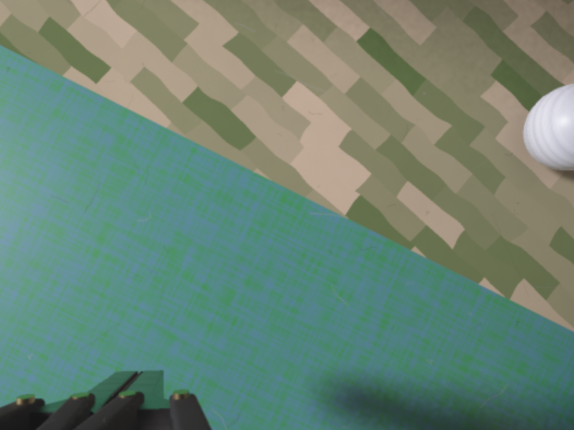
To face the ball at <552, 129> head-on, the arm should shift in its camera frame up.
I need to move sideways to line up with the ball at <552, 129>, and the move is 0.187 m right.
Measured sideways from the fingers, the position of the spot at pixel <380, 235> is 0.112 m right.
